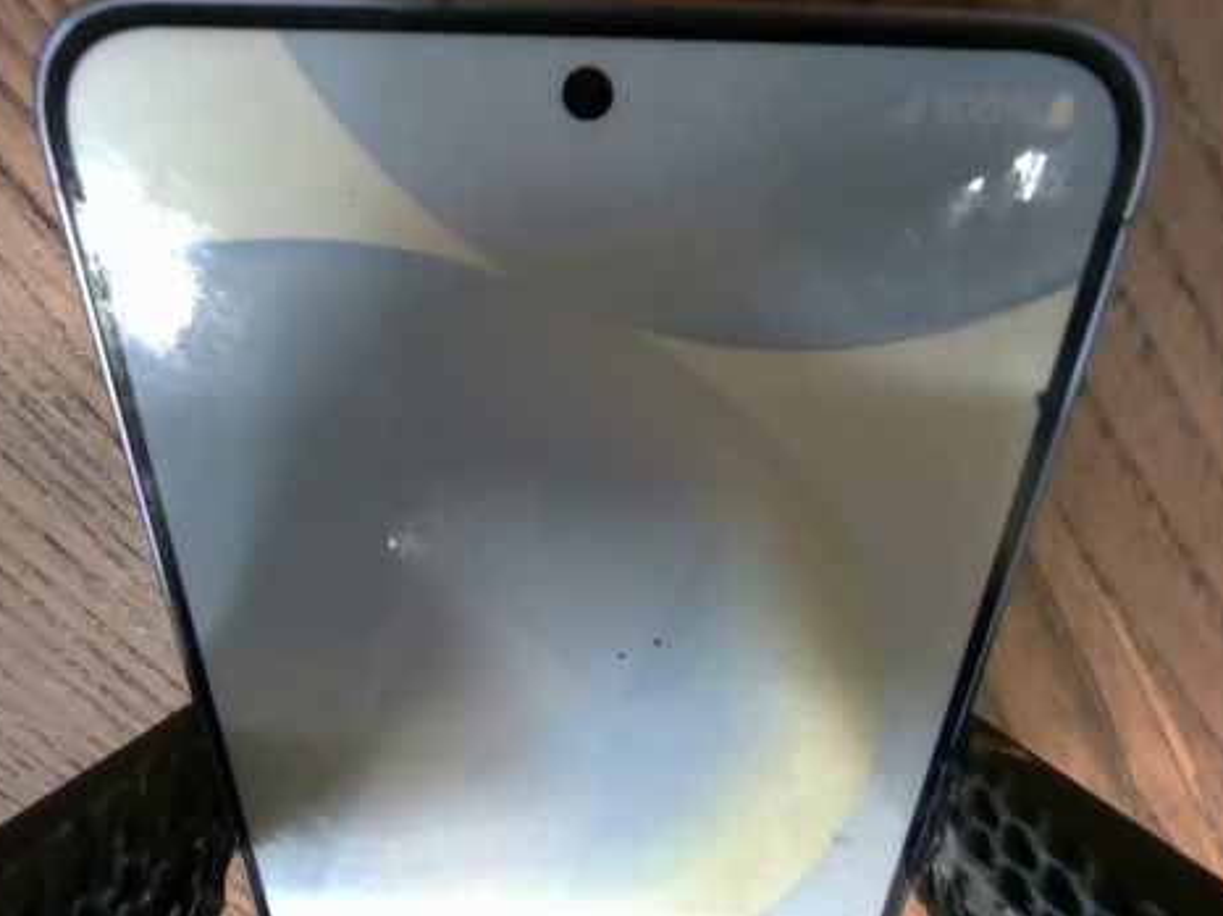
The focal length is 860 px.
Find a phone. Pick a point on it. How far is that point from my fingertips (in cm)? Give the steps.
Where the fingertips would meet: at (584, 751), depth ≈ 9.5 cm
Phone: at (594, 290), depth ≈ 6.3 cm
Ahead = object depth - fingertip depth = 6.3 - 9.5 = -3.2 cm
Right of the fingertips ≈ 0.1 cm
Down from the fingertips ≈ -4.6 cm
Distance = √(ahead² + right² + down²) = √((-3.2)² + 0.1² + (-4.6)²) = 5.6 cm
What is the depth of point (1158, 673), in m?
0.09
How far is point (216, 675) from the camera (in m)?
0.08
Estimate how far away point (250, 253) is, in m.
0.06
